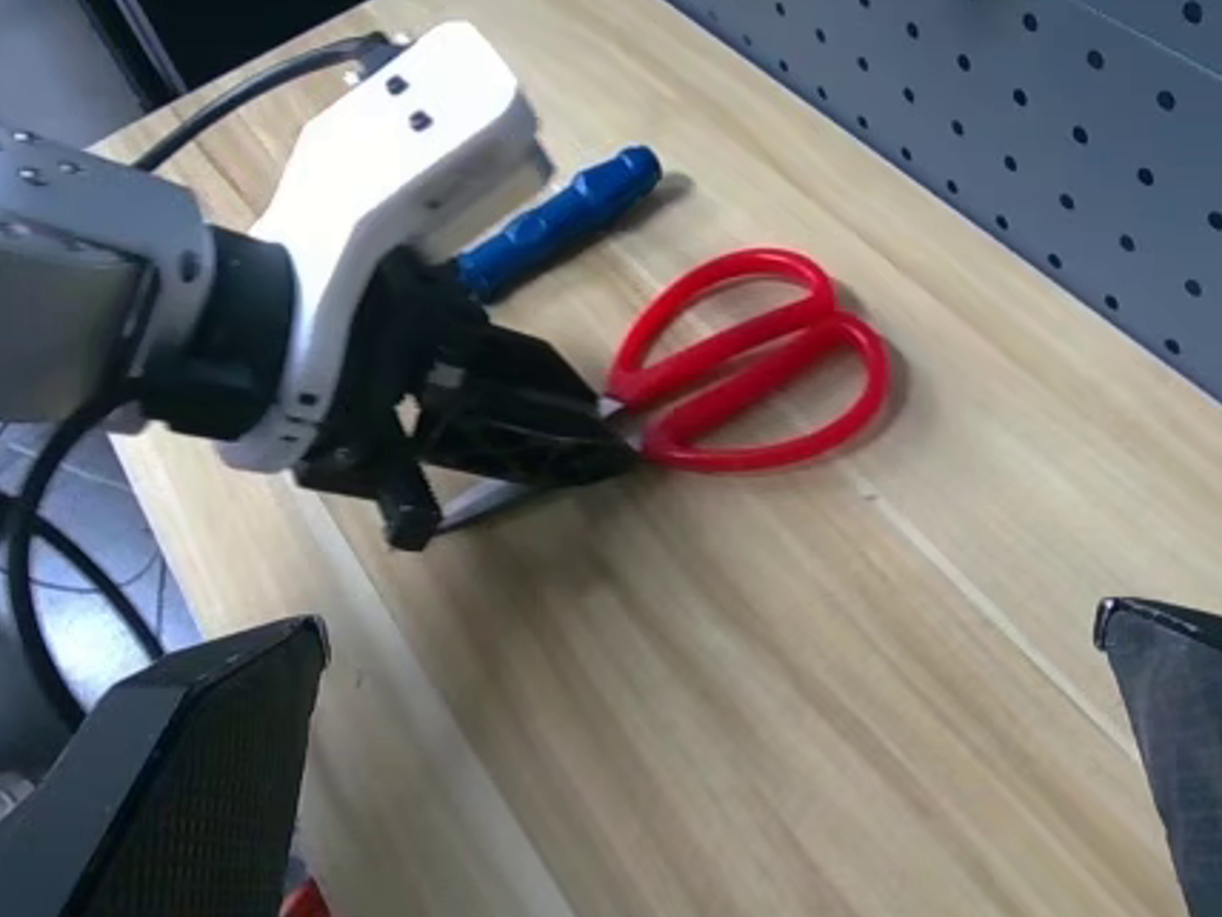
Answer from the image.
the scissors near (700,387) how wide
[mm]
Something like 85 mm.
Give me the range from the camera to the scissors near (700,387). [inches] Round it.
Looks like 15 in.
